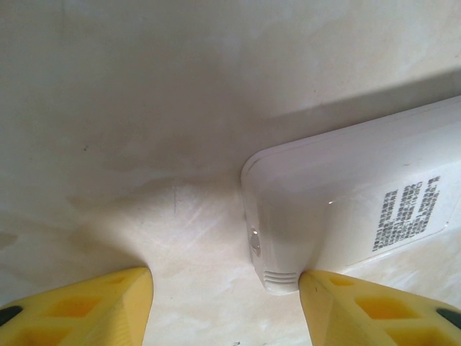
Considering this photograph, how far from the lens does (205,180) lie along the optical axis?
0.079 meters

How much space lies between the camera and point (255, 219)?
3.16 inches

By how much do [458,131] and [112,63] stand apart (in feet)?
0.301

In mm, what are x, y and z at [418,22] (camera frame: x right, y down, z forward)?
(51, -40, 74)

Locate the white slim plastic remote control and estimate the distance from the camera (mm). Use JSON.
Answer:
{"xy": [338, 209], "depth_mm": 75}

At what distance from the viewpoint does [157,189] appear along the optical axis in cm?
7.6

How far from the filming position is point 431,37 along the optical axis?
7.7cm

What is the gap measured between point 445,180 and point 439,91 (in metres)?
0.029

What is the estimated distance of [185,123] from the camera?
0.069 m

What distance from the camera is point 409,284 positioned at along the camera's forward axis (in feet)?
0.518

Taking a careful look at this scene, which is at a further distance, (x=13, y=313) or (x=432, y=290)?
(x=432, y=290)

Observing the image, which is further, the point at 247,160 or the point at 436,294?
the point at 436,294

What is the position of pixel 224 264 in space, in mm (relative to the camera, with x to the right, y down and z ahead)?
(-1, 31, 100)

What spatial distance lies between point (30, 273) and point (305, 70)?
0.301 feet

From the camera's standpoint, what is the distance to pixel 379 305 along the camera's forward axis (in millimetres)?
71

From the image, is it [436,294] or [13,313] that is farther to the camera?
[436,294]

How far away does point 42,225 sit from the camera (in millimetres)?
71

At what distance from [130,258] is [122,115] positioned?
0.148 ft
